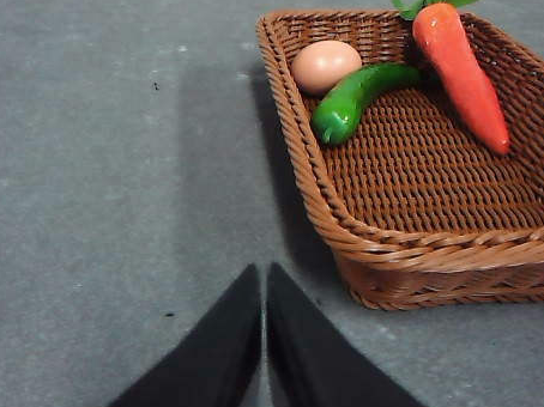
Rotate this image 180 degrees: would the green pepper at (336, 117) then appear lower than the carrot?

No

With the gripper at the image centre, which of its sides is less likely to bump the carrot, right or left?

Left

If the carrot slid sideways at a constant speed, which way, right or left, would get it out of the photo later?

Left

